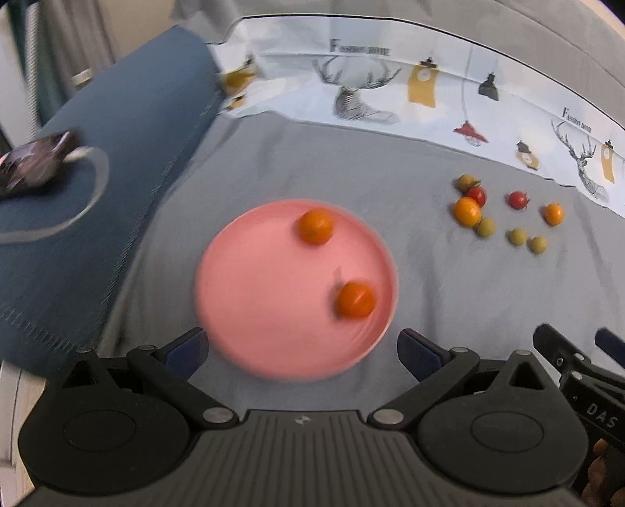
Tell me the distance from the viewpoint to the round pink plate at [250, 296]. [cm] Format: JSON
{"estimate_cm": 28.7}
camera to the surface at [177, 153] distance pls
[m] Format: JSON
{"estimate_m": 0.363}
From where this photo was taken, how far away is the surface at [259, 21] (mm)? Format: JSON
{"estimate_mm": 412}
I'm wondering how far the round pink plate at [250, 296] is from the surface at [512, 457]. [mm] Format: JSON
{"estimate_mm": 268}
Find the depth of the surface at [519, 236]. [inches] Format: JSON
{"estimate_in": 12.9}
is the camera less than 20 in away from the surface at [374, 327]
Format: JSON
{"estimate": true}
